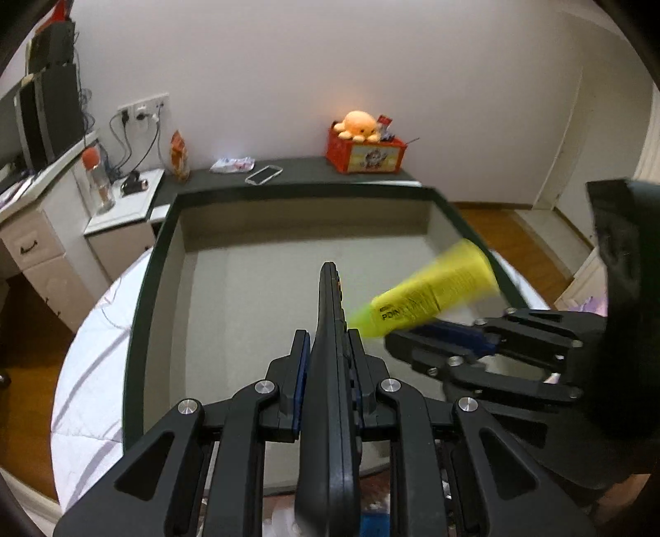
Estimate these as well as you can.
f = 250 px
**Question:** Say whether the empty tray at x=140, y=314 is located less than 0.29 m from the camera that shot this. Reply YES or NO.
**Answer:** YES

**Question:** Say whether pixel x=463, y=105 is located less than 0.8 m from the camera that shot this. Reply YES or NO.
**Answer:** NO

**Question:** Say whether the black remote at x=330, y=331 is located less than 0.07 m from the camera that shot this. Reply YES or NO.
**Answer:** NO

**Question:** Say whether pixel x=220, y=359 is located less than 0.22 m from the camera that shot this. Reply YES or NO.
**Answer:** YES

**Question:** Say whether pixel x=170, y=184 is located less than 0.5 m from the camera that shot this. Reply YES or NO.
**Answer:** NO

